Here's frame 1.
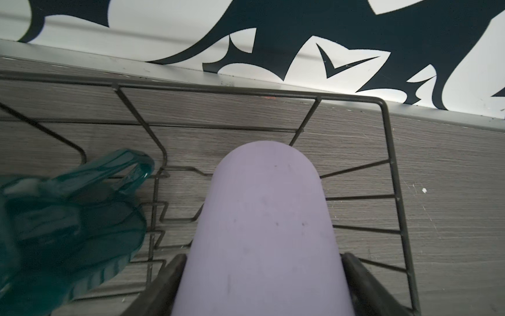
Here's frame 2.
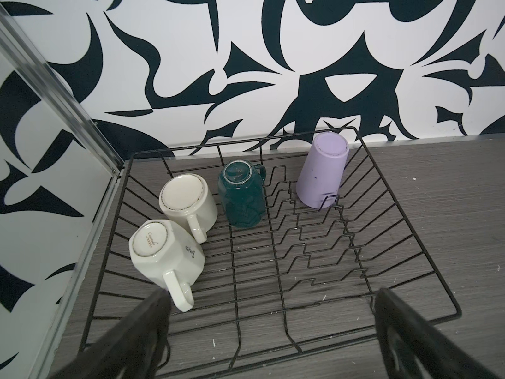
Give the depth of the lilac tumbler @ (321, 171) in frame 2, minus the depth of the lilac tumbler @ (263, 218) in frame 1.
11.3 inches

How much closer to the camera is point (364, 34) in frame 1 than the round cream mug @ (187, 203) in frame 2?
5.1 inches

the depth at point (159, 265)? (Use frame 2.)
10.9 inches

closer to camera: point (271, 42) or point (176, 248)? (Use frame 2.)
Point (176, 248)

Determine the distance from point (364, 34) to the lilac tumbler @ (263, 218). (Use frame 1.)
9.7 inches

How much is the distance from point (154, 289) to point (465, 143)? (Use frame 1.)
18.9 inches

